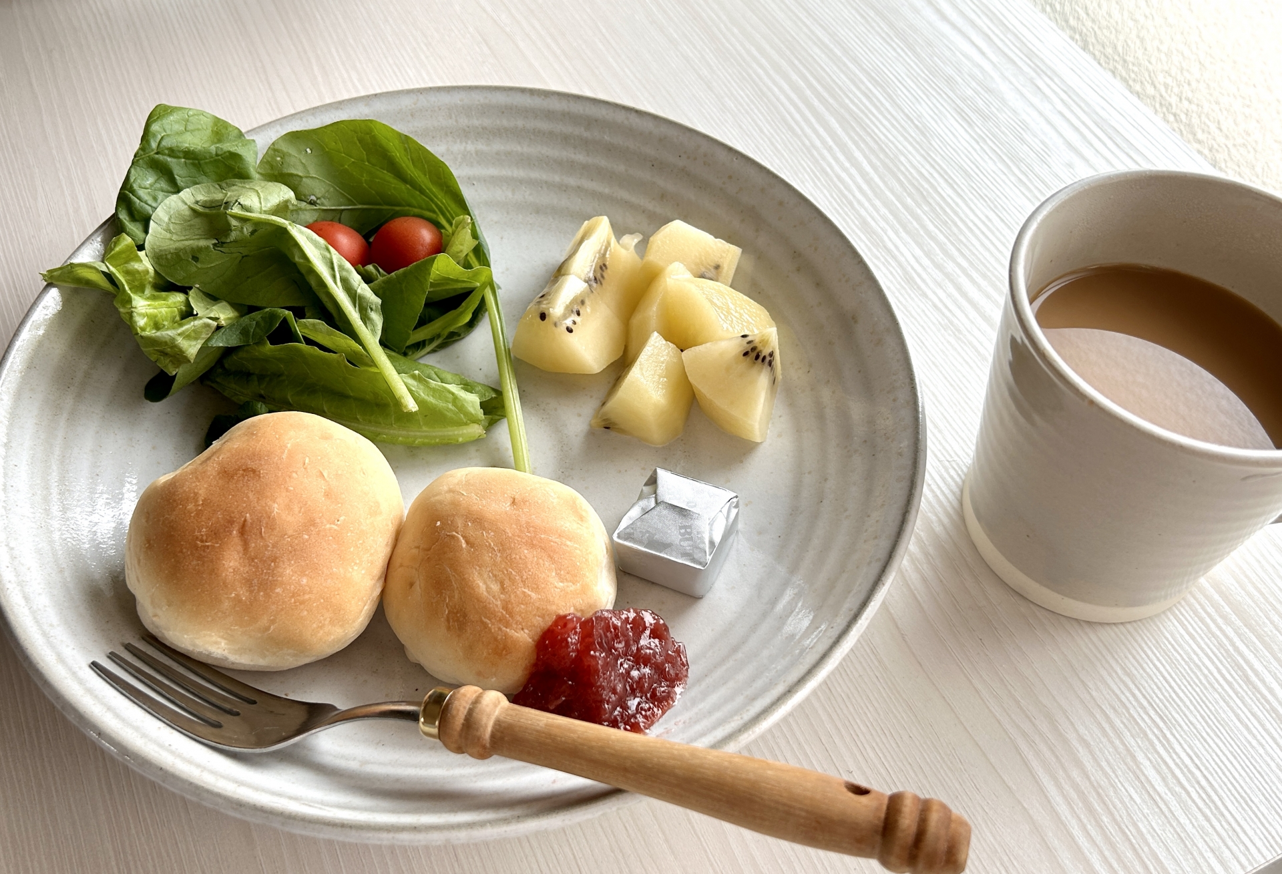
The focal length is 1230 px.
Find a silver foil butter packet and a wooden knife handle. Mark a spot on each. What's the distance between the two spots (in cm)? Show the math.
Silver foil butter packet: at (677, 532), depth ≈ 30.2 cm
Wooden knife handle: at (709, 782), depth ≈ 23.9 cm
Difference across the image ≈ 4.4 cm
Depth difference = 30.2 - 23.9 = 6.3 cm
Distance = √(difference across the image² + depth difference²) = √(4.4² + 6.3²) = 7.7 cm
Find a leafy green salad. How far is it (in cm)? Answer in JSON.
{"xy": [292, 285], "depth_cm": 35.5}
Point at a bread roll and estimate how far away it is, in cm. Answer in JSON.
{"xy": [266, 543], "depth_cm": 29.0}
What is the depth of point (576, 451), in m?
0.343
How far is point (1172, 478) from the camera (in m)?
0.255
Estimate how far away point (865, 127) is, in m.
0.427
